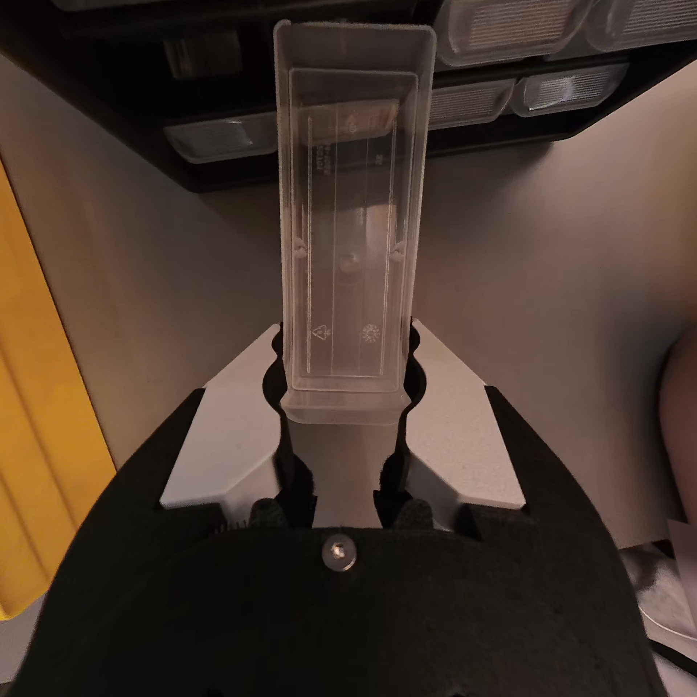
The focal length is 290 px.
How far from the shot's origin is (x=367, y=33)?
10.1 centimetres

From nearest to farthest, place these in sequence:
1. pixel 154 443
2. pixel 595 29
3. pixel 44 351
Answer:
pixel 154 443 < pixel 595 29 < pixel 44 351

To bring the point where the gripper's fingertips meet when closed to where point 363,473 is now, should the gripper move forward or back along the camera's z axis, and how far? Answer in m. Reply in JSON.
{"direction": "forward", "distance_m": 0.095}

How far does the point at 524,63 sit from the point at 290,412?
0.644 feet

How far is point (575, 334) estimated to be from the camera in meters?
0.238

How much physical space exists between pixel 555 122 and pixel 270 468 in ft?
0.849

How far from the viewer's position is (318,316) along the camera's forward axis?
0.154m

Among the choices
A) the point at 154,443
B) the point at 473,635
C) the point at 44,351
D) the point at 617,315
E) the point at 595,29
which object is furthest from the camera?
the point at 617,315

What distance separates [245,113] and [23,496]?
8.94 inches

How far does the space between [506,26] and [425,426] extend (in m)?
0.146

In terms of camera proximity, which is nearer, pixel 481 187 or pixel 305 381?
pixel 305 381

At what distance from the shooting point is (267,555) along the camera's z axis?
0.050 meters

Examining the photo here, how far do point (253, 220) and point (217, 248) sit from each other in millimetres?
32

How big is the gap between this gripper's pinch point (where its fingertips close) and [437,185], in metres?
0.133

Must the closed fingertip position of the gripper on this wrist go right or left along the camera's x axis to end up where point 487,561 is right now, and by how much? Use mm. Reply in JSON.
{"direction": "right", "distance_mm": 24}

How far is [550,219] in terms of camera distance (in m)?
0.219

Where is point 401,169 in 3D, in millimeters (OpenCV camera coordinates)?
(25, -84, 138)

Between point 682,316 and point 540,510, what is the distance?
0.303 m

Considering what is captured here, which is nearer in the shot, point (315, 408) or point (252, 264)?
point (315, 408)

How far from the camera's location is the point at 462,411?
0.083m

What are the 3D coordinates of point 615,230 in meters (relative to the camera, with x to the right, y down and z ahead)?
(0.205, -0.090, 0.224)

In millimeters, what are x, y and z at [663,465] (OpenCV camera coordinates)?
(287, 107, 267)

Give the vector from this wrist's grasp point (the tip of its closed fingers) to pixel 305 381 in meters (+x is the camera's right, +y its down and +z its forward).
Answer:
(-0.020, 0.030, -0.012)

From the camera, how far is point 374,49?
107 millimetres

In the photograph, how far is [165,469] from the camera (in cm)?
6.8

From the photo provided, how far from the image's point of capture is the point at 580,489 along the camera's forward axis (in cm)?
6.3

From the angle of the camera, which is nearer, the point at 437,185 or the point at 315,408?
the point at 315,408
